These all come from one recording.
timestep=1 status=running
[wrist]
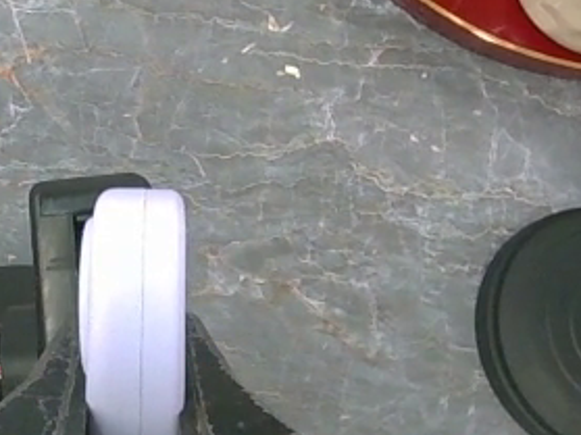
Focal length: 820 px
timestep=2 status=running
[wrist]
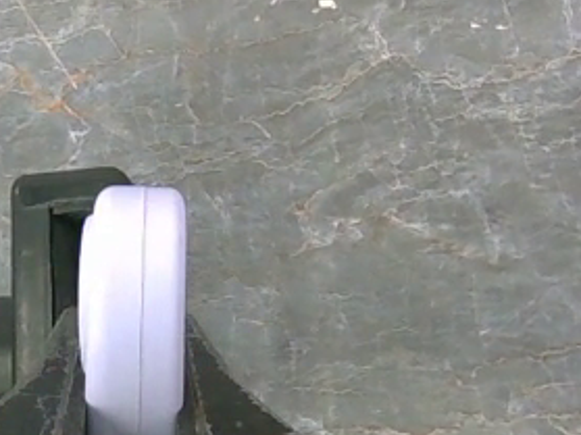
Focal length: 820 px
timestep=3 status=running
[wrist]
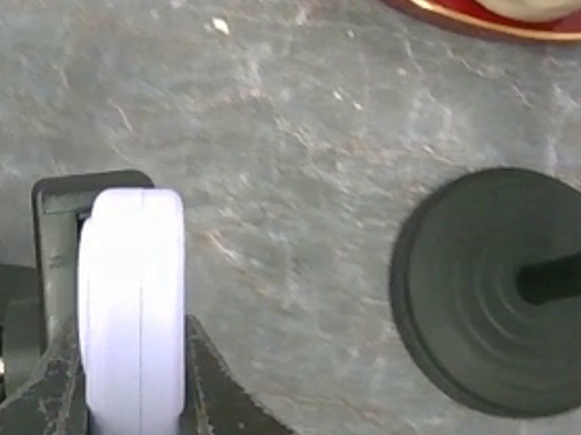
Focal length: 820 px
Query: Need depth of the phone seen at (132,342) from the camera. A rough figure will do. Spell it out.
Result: Ten centimetres
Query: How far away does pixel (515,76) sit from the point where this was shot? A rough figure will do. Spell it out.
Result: Forty-two centimetres
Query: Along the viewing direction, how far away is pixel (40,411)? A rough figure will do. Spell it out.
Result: Nine centimetres
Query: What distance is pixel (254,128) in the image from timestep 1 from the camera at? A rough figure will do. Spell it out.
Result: Thirty-eight centimetres
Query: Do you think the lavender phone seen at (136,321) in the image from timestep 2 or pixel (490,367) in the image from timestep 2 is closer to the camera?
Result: The lavender phone seen at (136,321) in the image from timestep 2
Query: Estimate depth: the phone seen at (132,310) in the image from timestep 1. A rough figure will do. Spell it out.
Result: Eleven centimetres
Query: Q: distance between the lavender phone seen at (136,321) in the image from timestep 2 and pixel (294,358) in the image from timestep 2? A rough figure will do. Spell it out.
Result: Twenty-four centimetres
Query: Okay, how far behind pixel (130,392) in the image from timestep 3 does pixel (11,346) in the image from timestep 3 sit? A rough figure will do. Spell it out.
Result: Five centimetres
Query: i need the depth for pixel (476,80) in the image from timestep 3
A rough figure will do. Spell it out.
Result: Forty-one centimetres
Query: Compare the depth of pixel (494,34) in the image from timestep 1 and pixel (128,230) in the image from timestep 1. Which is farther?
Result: Pixel (494,34) in the image from timestep 1
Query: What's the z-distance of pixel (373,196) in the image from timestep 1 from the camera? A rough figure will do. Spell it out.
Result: Thirty-eight centimetres
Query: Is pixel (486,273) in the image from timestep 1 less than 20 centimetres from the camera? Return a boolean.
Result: False
